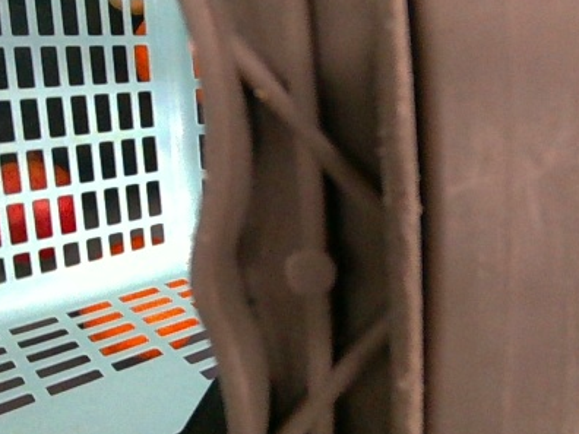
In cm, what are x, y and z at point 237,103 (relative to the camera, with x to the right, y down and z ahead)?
(-0.6, -1.4, 7.1)

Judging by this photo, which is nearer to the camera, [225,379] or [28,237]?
[225,379]

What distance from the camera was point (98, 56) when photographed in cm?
30.6

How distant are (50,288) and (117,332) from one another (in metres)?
0.048

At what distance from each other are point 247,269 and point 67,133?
0.253 metres

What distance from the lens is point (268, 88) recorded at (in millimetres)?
70

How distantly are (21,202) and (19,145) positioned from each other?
0.096 ft

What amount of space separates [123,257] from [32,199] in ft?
0.194

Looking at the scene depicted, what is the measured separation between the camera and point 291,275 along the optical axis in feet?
0.241

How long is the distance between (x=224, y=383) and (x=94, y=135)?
0.261 m

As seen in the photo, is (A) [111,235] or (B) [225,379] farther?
(A) [111,235]

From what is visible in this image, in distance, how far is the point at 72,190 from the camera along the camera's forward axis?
12.02 inches

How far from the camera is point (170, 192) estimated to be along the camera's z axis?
33.5 cm

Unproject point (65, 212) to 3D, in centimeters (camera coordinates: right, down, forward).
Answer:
(-12.0, -0.2, 30.7)

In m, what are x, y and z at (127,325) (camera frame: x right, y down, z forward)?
(-0.082, 0.054, 0.296)

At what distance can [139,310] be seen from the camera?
12.14 inches

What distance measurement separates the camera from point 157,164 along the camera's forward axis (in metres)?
0.330

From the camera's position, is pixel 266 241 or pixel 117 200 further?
pixel 117 200

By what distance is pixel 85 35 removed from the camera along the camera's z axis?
29.7 cm

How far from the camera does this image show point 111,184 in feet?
1.039

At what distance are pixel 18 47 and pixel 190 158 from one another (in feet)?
0.355
